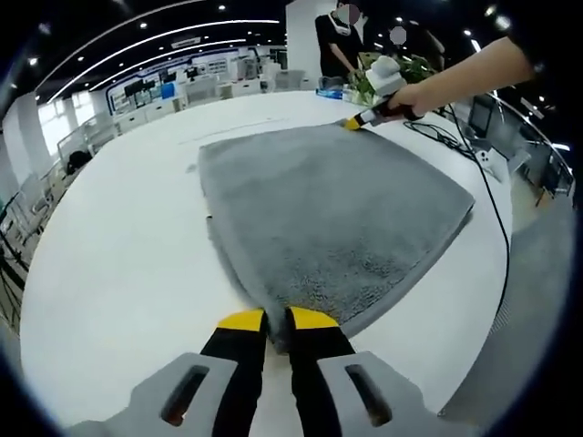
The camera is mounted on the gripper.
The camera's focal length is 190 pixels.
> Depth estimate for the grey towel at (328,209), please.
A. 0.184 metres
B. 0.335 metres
A
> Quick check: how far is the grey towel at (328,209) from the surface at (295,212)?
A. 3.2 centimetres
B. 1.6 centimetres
A
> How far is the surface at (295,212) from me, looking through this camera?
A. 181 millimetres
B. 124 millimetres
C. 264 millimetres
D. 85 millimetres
A
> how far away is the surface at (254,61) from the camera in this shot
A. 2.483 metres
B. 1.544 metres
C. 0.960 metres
A
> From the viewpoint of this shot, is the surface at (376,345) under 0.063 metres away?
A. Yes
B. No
B
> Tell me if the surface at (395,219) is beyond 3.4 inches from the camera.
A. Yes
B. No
A
